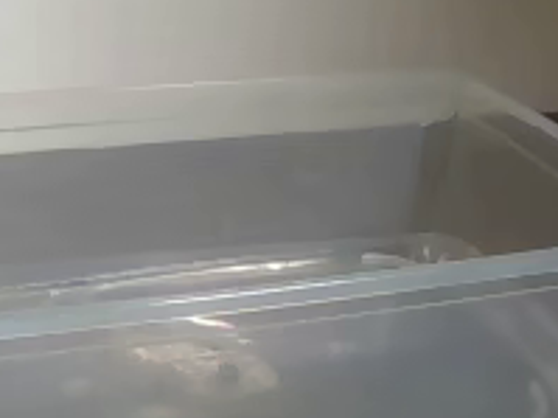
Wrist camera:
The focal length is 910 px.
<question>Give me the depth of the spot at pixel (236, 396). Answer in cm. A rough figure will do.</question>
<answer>Roughly 31 centimetres</answer>
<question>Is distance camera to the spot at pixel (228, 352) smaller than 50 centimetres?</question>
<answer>Yes</answer>
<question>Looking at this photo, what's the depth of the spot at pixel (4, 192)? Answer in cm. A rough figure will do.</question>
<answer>Roughly 42 centimetres</answer>
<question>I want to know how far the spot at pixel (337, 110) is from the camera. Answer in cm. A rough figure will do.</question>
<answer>Roughly 48 centimetres</answer>
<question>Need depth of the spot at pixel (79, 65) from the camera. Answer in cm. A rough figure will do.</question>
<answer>Roughly 61 centimetres</answer>
